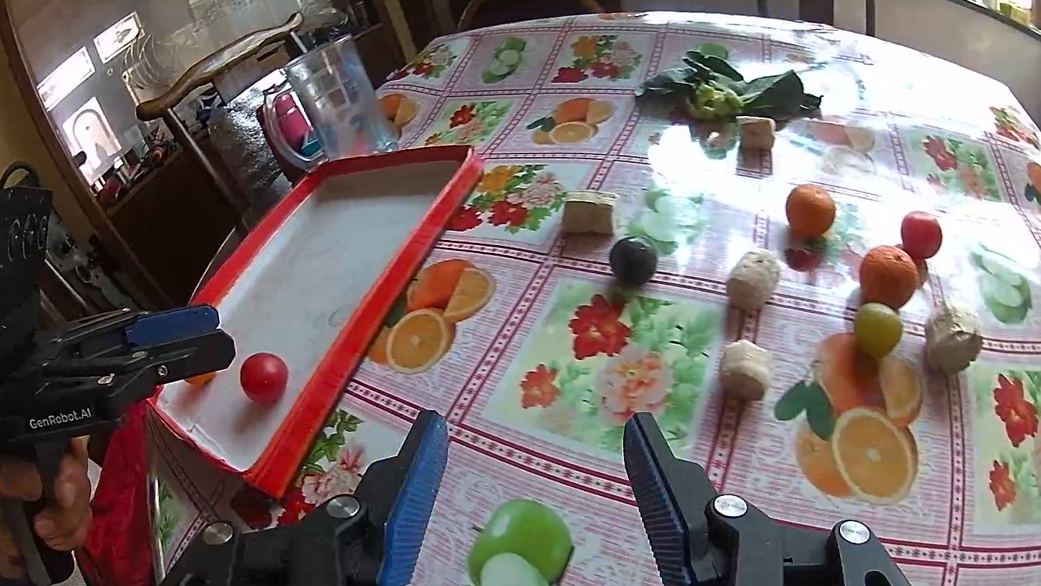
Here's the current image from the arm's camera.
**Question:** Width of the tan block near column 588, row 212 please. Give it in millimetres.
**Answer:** About 33 millimetres.

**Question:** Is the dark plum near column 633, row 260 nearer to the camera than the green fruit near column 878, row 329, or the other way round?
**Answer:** The green fruit.

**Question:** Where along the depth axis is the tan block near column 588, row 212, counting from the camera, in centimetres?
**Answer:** About 27.2 centimetres.

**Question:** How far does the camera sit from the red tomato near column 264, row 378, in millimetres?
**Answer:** About 231 millimetres.

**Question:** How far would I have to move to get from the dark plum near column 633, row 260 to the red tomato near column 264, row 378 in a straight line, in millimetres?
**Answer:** About 228 millimetres.

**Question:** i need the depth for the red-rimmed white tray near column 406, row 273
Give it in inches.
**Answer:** About 11.0 inches.

